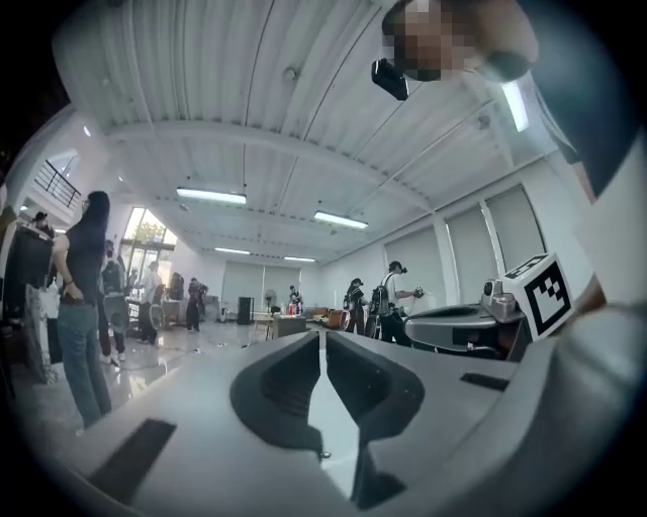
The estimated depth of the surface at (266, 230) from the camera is 14.1 feet.
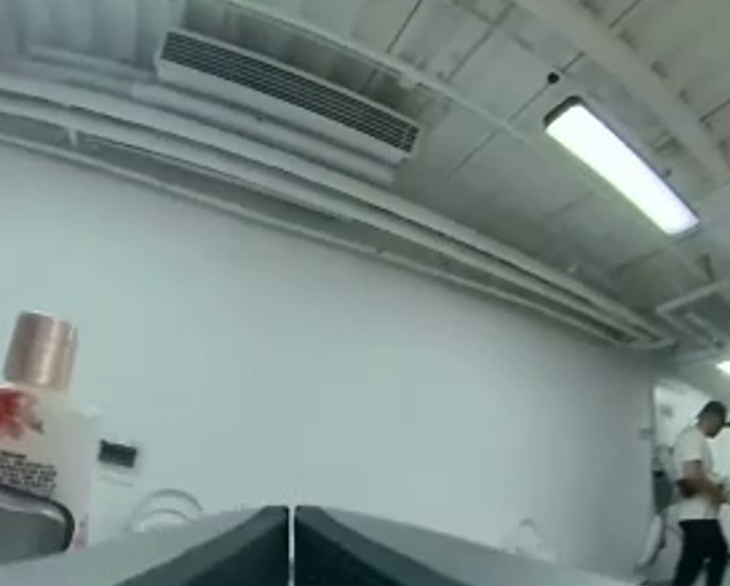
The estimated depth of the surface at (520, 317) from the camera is 10.3 feet.
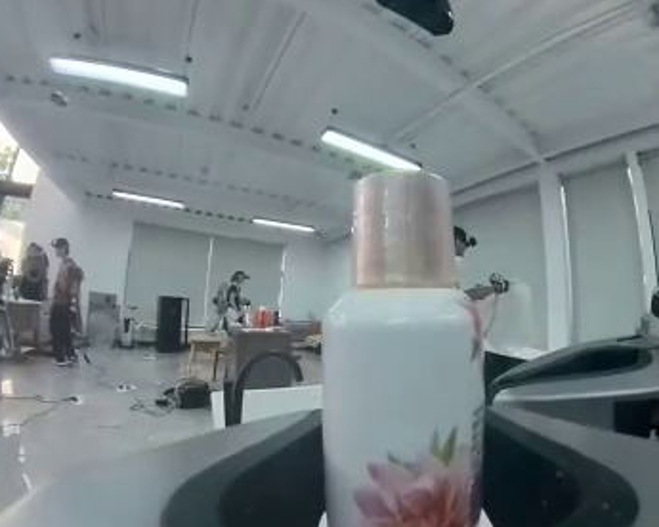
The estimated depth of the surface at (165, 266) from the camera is 18.4 feet.
